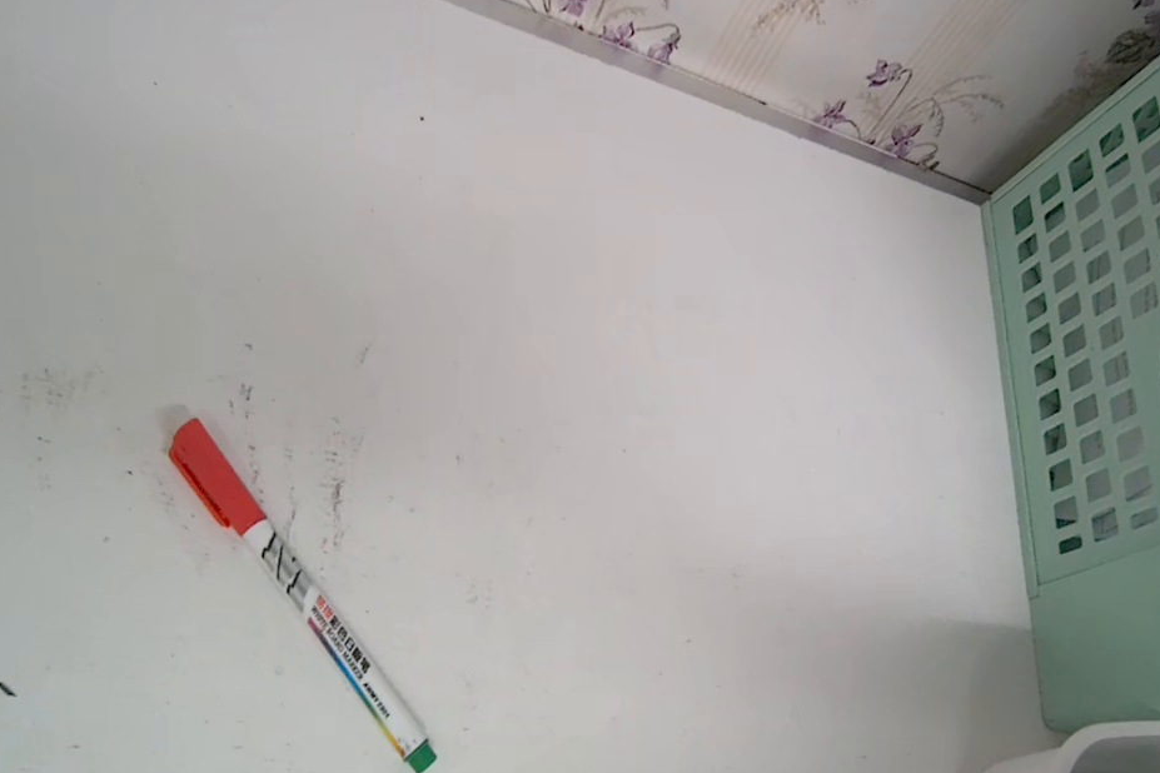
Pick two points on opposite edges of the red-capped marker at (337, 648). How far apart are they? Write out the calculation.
True size ≈ 14.2 cm
Opposite edges: (178, 430), (426, 768)
Apparent size = sqrt((426 - 178)^2 + (768 - 430)^2) = 419 px
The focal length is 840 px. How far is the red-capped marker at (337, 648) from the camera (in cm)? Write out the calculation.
Depth = focal length * true size / apparent size = 840 * 14.2 / 419 = 28.5 cm
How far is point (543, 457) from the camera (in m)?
0.364
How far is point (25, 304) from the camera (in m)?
0.300
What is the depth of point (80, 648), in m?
0.272
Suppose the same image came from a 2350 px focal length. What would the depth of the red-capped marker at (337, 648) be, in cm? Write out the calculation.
Depth = focal length * true size / apparent size = 2350 * 14.2 / 419 = 79.6 cm
